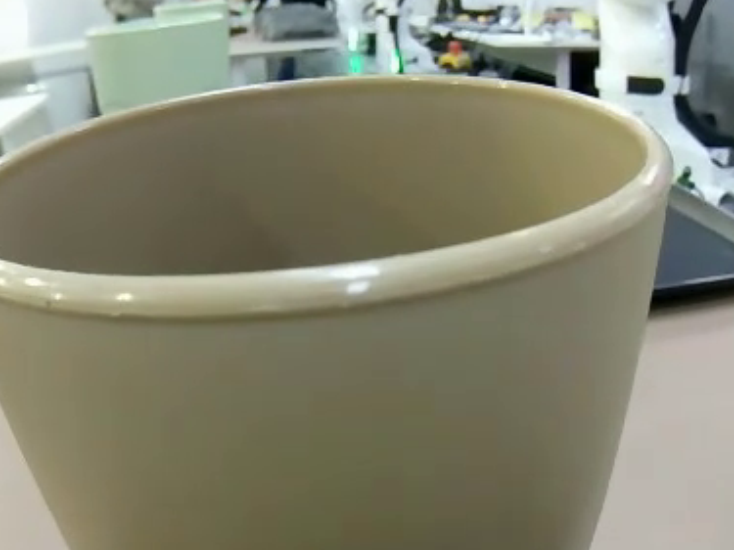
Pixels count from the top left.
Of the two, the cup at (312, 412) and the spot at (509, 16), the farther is the spot at (509, 16).
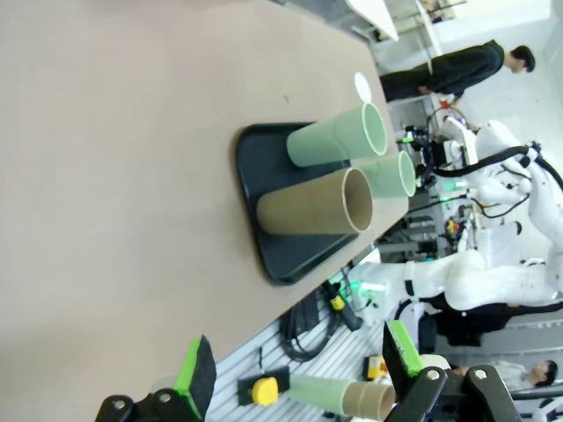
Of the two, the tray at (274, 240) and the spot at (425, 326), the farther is the spot at (425, 326).
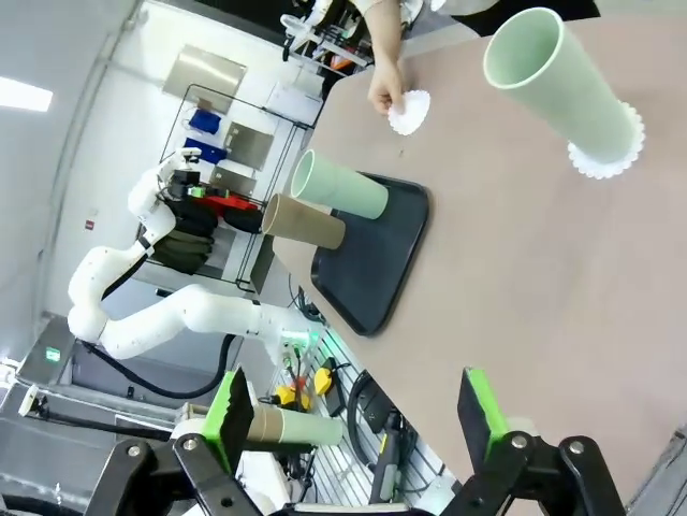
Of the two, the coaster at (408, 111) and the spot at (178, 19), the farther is the spot at (178, 19).
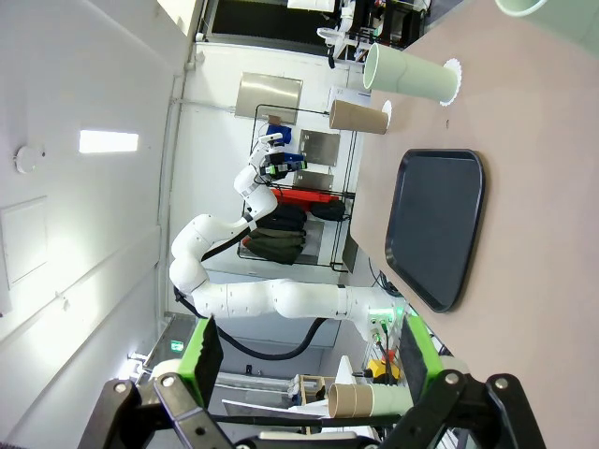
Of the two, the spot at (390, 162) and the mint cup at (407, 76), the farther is the spot at (390, 162).
